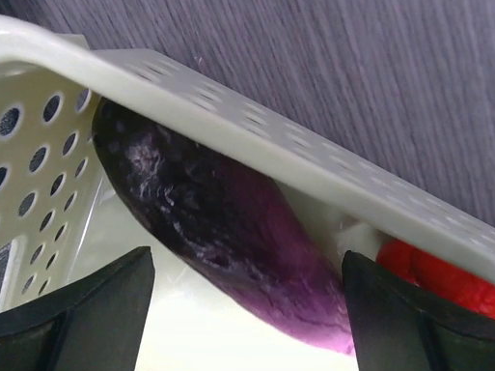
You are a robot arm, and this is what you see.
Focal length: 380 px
* **range to the dark purple toy eggplant from gripper tips:** 4 cm
